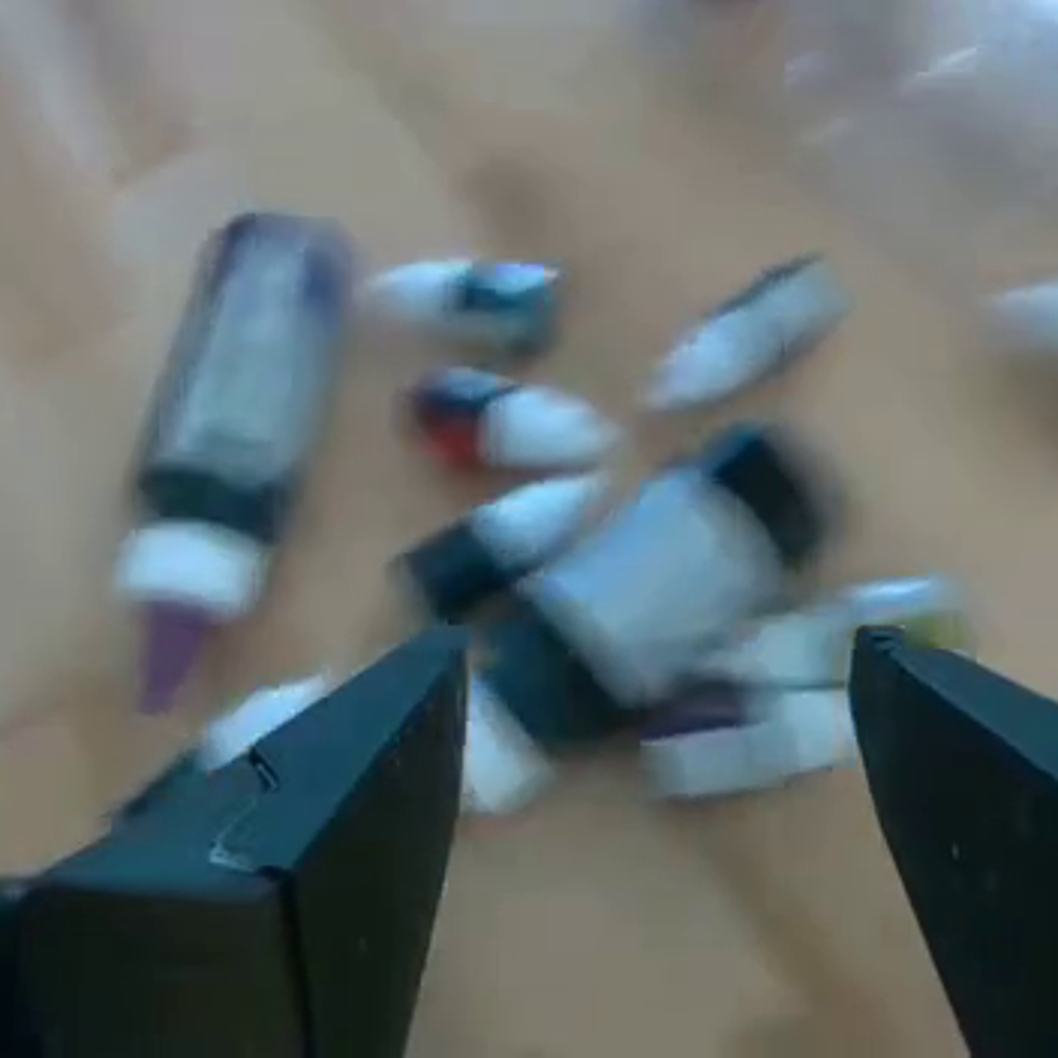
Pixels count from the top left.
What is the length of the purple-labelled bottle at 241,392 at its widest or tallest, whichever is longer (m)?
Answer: 0.116 m
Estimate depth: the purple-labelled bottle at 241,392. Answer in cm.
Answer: 22.2 cm
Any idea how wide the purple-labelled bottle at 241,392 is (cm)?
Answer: 3.4 cm
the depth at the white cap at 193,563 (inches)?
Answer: 8.3 in
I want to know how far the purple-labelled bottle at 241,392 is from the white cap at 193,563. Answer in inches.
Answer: 1.6 in
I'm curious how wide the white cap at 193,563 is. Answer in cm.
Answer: 1.7 cm
